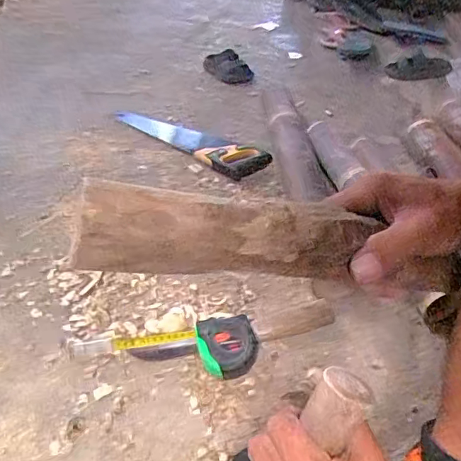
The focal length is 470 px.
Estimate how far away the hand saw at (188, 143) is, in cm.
110.8
